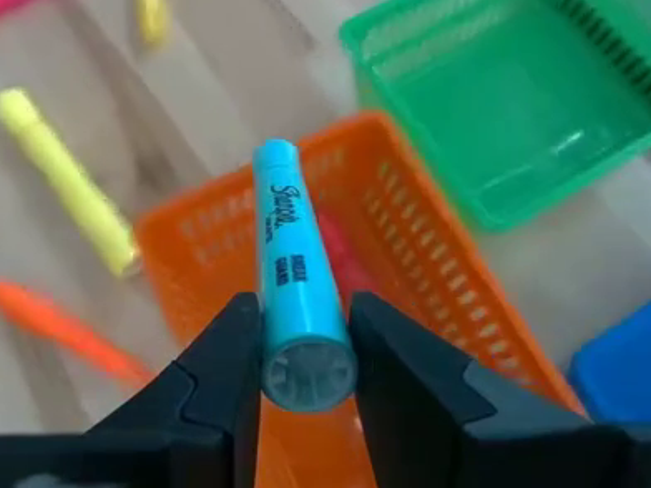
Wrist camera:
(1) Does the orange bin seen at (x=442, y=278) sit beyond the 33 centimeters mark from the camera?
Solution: no
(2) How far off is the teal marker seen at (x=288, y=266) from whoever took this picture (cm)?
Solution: 11.3 centimeters
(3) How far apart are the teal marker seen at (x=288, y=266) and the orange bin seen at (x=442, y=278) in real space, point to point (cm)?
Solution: 12.5 centimeters
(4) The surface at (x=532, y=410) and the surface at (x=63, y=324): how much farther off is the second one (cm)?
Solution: 16.4 centimeters
